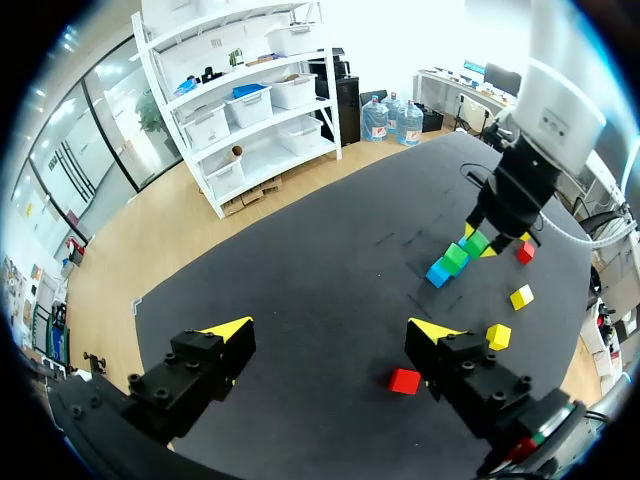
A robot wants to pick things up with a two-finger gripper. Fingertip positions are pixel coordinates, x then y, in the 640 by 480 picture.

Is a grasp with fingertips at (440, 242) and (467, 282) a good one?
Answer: Yes

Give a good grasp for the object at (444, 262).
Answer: [[434, 255], [458, 280]]

